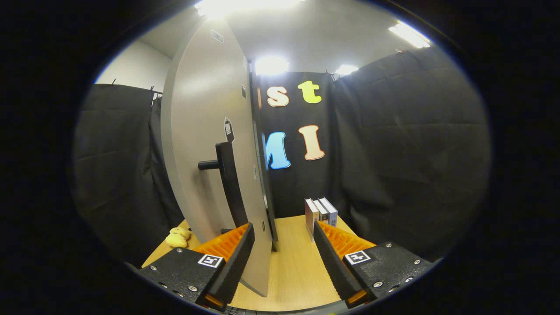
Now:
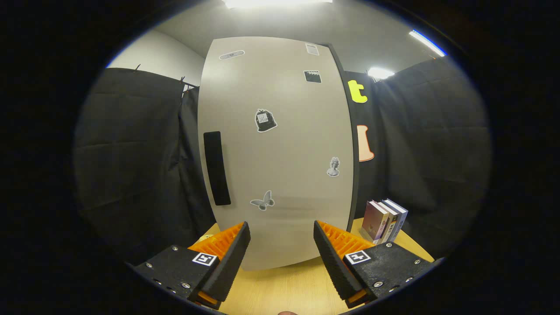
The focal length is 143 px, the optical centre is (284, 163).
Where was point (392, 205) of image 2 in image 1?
[324, 204]
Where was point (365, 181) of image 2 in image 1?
[316, 179]
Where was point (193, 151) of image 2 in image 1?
[161, 155]
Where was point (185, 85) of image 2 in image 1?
[155, 93]
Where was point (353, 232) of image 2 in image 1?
[296, 227]
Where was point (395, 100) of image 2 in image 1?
[350, 99]
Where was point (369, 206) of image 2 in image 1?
[306, 205]
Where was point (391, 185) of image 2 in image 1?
[345, 182]
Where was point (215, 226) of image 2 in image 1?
[184, 222]
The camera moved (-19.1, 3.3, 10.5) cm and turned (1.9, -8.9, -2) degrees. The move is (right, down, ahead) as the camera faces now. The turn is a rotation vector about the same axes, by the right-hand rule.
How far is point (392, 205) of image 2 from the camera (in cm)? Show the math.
Match in image 1: (324, 204)
Lens distortion: too large to triangulate
Depth by eye ≈ 45.0 cm
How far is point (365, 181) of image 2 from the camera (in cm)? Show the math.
Match in image 1: (316, 179)
Lens distortion: too large to triangulate
Depth by eye ≈ 96.9 cm
